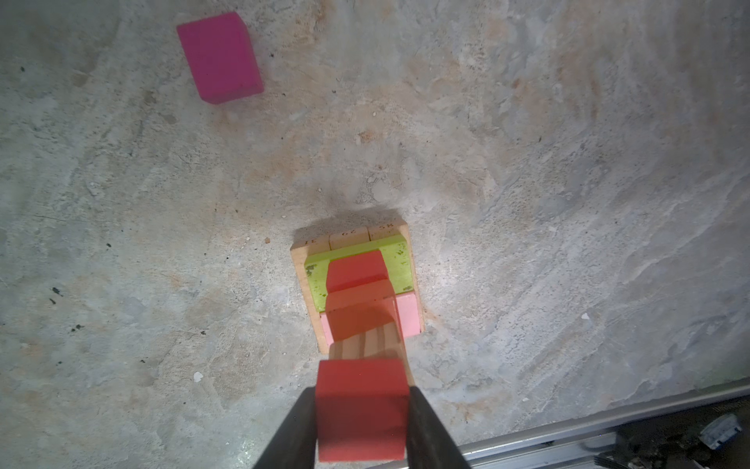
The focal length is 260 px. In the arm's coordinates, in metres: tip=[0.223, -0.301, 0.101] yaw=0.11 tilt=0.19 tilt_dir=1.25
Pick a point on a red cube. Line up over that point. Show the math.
Red cube: at (361, 409)
Where the gripper would land: (359, 401)
Offset right in the picture ≈ 0.000 m
Offset up in the picture ≈ 0.006 m (as if seen from straight overhead; perspective puts the point's pixel below the landing spot)
Picture right, in the arm's axes = (cos(yaw), sin(yaw)) = (cos(0.11), sin(0.11)) = (0.994, 0.110)
Picture up, in the arm's axes = (-sin(yaw), cos(yaw)) = (-0.110, 0.994)
Move = offset right × picture right + offset up × picture up = 0.000 × (0.994, 0.110) + 0.006 × (-0.110, 0.994) = (-0.001, 0.006) m
Goal = tip + move = (0.223, -0.301) + (-0.001, 0.006) = (0.222, -0.295) m
Distance to move = √((-0.001)² + 0.006²) = 0.006 m
Already lined up (within 0.02 m)? 0.006 < 0.02, so yes
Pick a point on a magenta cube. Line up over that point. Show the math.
Magenta cube: at (218, 56)
Where the gripper would land: (359, 401)
Offset right in the picture ≈ -0.062 m
Offset up in the picture ≈ 0.125 m
Picture right, in the arm's axes = (cos(yaw), sin(yaw)) = (cos(0.11), sin(0.11)) = (0.994, 0.110)
Picture up, in the arm's axes = (-sin(yaw), cos(yaw)) = (-0.110, 0.994)
Move = offset right × picture right + offset up × picture up = -0.062 × (0.994, 0.110) + 0.125 × (-0.110, 0.994) = (-0.075, 0.117) m
Goal = tip + move = (0.223, -0.301) + (-0.075, 0.117) = (0.148, -0.184) m
Distance to move = √((-0.075)² + 0.117²) = 0.139 m
Already lined up (within 0.02 m)? 0.139 ≥ 0.02, so no
